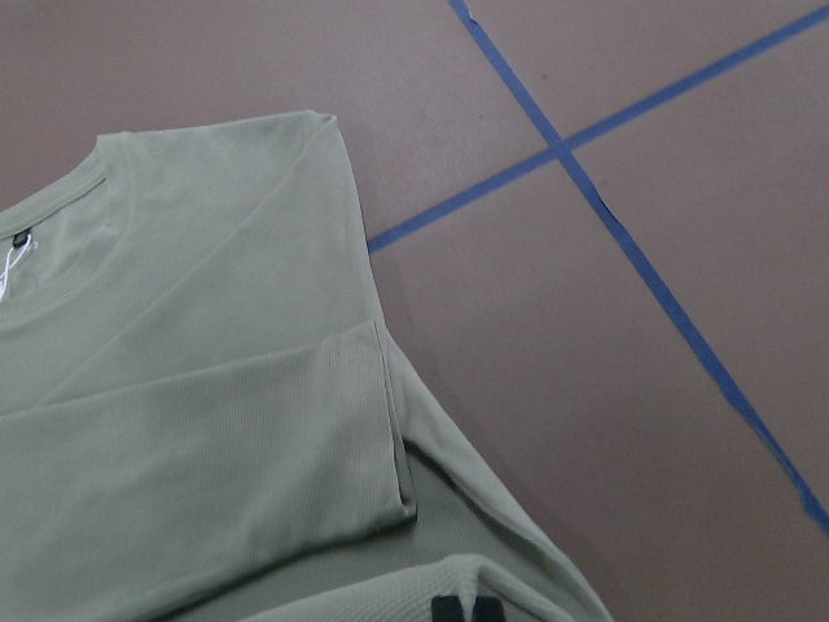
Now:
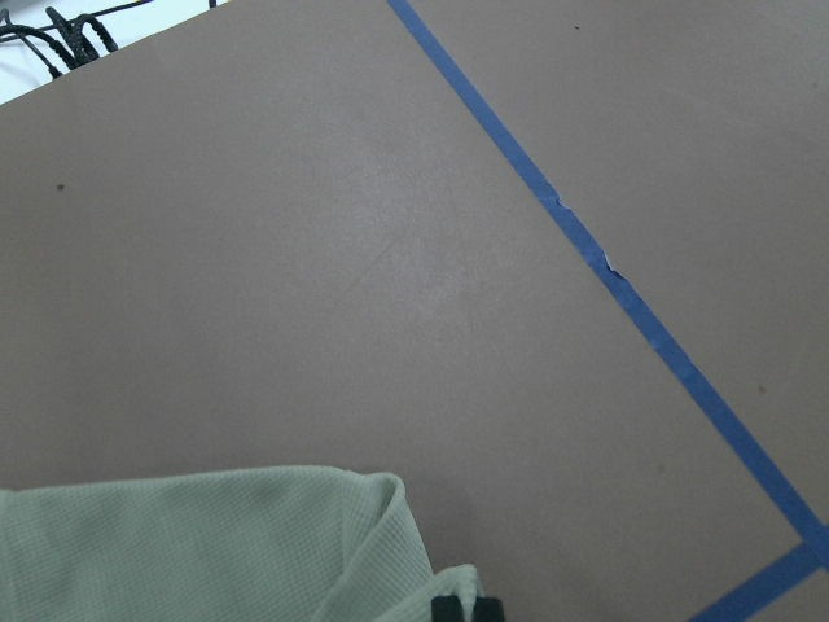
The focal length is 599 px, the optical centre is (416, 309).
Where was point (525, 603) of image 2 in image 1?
[398, 176]
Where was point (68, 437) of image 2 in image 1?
[160, 109]
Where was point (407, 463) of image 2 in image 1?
[344, 117]
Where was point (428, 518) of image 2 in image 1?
[352, 141]
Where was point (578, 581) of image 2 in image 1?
[427, 166]
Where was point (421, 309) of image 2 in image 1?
[360, 42]
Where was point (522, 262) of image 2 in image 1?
[422, 16]
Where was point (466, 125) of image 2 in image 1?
out of view
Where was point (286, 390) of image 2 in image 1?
[280, 84]
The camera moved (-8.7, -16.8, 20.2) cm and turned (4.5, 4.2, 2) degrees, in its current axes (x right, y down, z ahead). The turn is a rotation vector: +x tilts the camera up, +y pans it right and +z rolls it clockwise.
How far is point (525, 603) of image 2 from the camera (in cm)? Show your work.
Match in image 1: (398, 176)
Lens distortion: small
Corrected for the turn = (398, 176) rotated by (-4.5, -4.2, -2) degrees = (351, 226)
Shift in y = 226 - 603 = -377 px
Pixels from centre = 226 - 309 = -83 px
Depth = (focal length × move down - pixels from centre × move ahead) / shift = (599 × (-16.8) - (-83) × 20.2) / (-377) = (-10063.2 - (-1676.6)) / (-377) = -8386.6 / (-377) = 22.2 cm
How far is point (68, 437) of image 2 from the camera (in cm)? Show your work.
Match in image 1: (160, 109)
Lens distortion: small
Corrected for the turn = (160, 109) rotated by (-4.5, -4.2, -2) degrees = (107, 164)
Shift in y = 164 - 437 = -273 px
Pixels from centre = 164 - 309 = -145 px
Depth = (focal length × move down - pixels from centre × move ahead) / shift = (599 × (-16.8) - (-145) × 20.2) / (-273) = (-10063.2 - (-2929)) / (-273) = -7134.2 / (-273) = 26.1 cm
